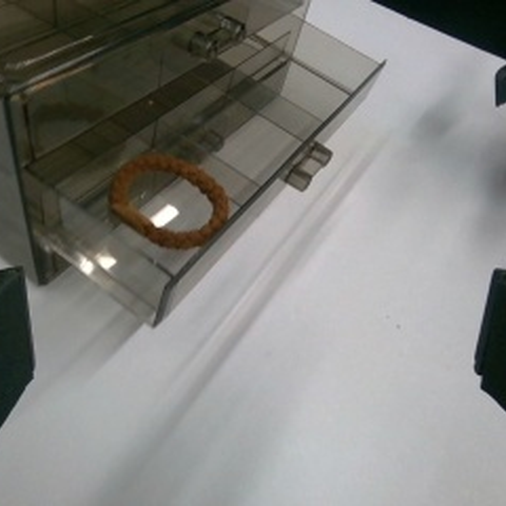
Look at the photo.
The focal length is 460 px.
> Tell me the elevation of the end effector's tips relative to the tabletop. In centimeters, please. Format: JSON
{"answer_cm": 10.3}
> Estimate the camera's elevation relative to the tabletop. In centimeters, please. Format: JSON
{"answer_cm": 19.4}
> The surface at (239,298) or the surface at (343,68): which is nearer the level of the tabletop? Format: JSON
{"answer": "surface at (239,298)"}
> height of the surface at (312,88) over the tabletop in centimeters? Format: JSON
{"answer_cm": 2.5}
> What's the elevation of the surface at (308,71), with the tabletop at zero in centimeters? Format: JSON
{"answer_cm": 3.5}
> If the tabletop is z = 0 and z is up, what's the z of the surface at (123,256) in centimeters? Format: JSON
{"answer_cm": 6.0}
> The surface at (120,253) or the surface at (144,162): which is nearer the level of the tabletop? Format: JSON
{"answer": "surface at (144,162)"}
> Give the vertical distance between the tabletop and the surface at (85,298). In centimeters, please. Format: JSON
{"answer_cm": 0.0}
